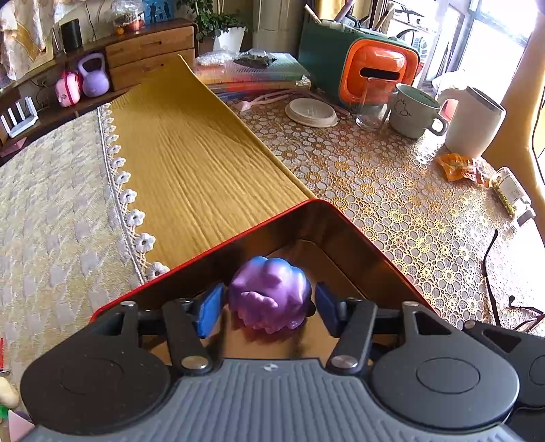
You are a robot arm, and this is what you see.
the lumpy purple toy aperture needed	5 cm
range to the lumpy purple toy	14 cm
